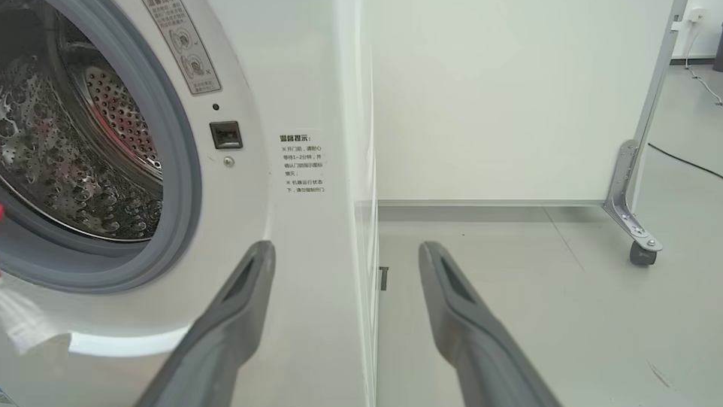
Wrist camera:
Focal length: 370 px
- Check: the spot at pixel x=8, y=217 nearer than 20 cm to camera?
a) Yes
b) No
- b
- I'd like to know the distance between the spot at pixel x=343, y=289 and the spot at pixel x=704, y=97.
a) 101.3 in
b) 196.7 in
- a
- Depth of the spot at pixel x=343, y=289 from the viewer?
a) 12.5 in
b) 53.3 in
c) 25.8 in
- a
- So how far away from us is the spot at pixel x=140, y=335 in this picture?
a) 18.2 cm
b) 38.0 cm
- b
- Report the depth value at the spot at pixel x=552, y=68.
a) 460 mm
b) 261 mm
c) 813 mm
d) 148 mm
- c
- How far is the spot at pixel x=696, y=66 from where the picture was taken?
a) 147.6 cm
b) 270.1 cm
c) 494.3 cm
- b
